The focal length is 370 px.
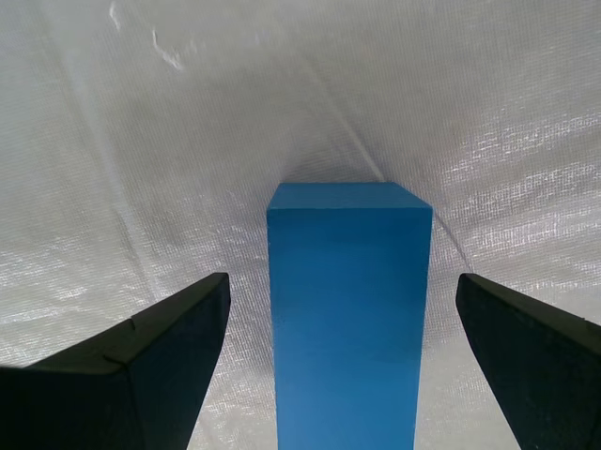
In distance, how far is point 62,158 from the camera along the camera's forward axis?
120mm

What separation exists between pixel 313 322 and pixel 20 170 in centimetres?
11.1

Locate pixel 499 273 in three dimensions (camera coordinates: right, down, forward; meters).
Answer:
(0.067, 0.016, 0.129)

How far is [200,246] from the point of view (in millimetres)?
127

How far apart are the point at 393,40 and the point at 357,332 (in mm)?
86

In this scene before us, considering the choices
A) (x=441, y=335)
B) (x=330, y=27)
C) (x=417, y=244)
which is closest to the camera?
(x=417, y=244)

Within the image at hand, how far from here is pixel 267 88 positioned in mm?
114

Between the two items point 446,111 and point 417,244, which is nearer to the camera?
point 417,244

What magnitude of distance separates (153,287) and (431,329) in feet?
0.335

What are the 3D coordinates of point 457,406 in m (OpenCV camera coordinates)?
(0.059, 0.070, 0.144)

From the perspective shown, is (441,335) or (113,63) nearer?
(113,63)

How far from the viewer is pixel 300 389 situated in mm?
99

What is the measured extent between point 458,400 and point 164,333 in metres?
0.124

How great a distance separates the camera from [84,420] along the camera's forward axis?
4.9 cm

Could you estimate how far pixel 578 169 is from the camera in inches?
4.69

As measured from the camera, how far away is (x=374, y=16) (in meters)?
0.109

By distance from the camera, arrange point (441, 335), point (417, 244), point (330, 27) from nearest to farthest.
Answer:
point (417, 244) < point (330, 27) < point (441, 335)

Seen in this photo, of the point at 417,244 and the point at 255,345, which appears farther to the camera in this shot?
the point at 255,345

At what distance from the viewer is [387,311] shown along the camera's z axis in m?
0.092

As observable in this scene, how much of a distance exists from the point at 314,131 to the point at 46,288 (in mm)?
111

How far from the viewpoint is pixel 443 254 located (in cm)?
12.7

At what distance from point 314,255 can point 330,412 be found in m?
0.046

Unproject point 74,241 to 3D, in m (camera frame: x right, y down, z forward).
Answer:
(-0.081, 0.004, 0.127)
